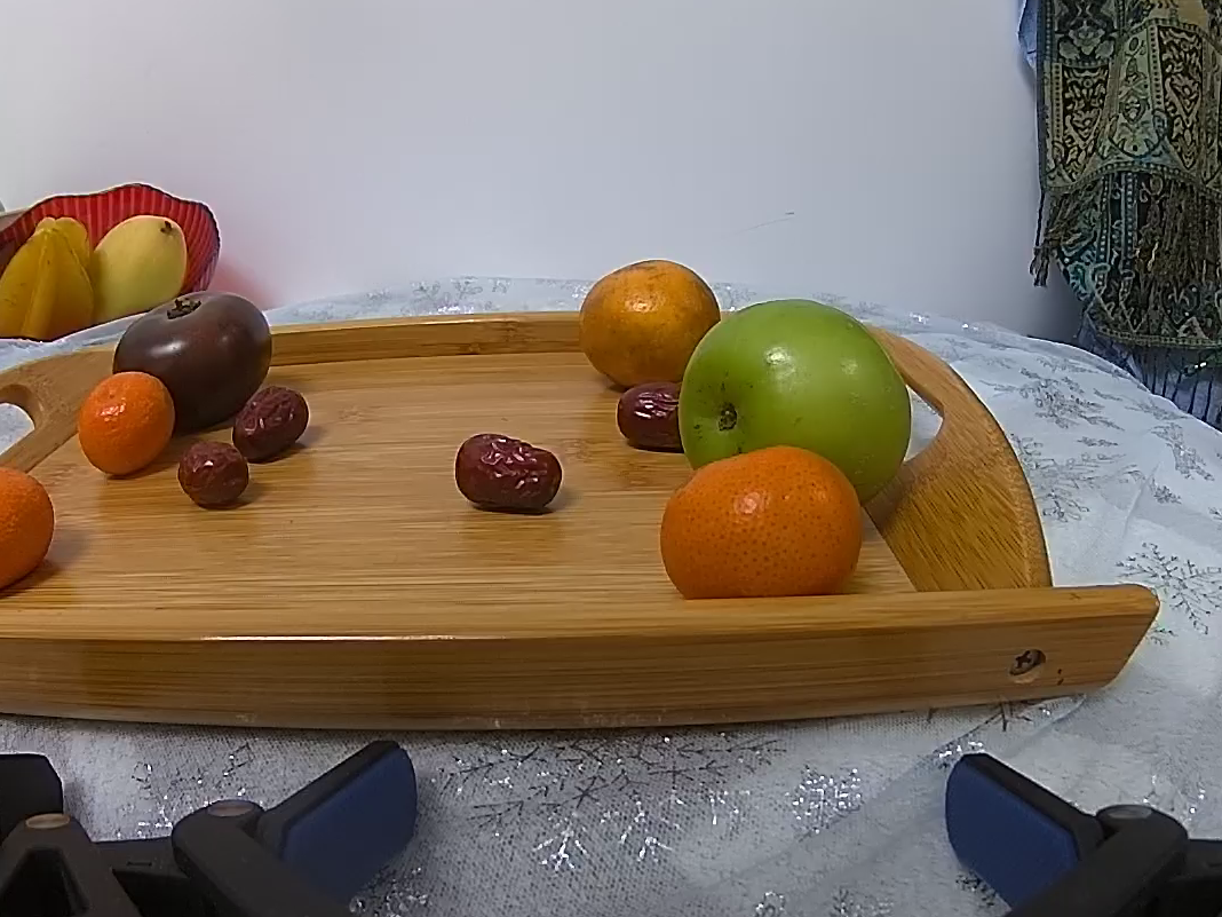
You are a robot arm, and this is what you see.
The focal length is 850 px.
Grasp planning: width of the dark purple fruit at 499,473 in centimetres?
1.9 cm

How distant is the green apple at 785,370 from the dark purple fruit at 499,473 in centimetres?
7.9 cm

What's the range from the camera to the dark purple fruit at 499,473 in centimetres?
21.9 cm

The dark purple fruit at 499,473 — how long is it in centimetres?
2.9 cm

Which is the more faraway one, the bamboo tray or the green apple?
The green apple

